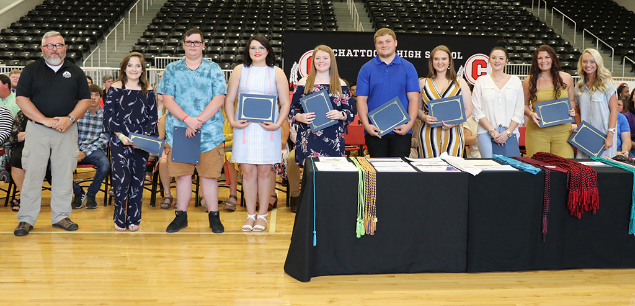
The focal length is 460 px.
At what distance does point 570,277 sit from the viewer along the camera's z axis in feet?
8.63

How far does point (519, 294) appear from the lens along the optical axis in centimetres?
239

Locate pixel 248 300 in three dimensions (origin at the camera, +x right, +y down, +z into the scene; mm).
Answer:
(-340, 733, 2299)

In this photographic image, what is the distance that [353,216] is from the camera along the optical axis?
8.38 ft

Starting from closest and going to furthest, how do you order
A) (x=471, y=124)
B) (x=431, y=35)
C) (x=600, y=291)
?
(x=600, y=291) → (x=471, y=124) → (x=431, y=35)

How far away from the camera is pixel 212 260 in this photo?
9.50 ft

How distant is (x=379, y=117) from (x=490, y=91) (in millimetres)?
937

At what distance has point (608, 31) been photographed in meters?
13.0

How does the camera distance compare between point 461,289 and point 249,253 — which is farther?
point 249,253

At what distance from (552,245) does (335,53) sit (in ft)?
15.5

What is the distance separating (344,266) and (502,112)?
185cm

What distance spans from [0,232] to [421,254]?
3.17 metres

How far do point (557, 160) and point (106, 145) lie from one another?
14.3 feet

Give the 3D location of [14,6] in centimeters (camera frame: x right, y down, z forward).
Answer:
(-801, -387, 1224)

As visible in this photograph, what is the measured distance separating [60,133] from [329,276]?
7.68 ft

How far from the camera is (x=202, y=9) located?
13.4 metres

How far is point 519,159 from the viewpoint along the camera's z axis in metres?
2.95

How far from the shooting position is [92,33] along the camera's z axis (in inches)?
447

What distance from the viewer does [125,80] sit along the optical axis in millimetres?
3463

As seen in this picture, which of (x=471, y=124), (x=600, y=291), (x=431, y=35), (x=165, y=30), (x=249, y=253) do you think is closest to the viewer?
(x=600, y=291)

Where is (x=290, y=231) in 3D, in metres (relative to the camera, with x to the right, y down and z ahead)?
(-0.21, 0.61, 3.61)

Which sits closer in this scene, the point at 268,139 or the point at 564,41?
the point at 268,139

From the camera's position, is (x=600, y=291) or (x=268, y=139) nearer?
(x=600, y=291)
